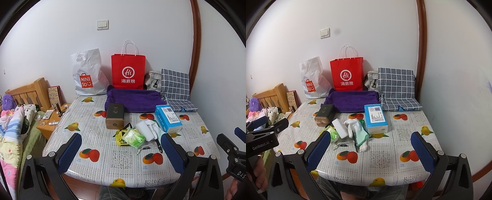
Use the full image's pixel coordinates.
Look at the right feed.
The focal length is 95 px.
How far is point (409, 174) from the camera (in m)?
0.25
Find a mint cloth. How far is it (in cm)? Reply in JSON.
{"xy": [362, 136], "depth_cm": 38.5}
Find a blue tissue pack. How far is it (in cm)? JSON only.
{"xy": [376, 117], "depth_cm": 42.6}
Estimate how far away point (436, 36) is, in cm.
41.5
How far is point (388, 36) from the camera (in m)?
0.60
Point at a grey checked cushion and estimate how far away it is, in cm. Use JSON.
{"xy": [396, 86], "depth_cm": 63.5}
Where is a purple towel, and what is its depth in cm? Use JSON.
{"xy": [352, 100], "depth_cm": 64.8}
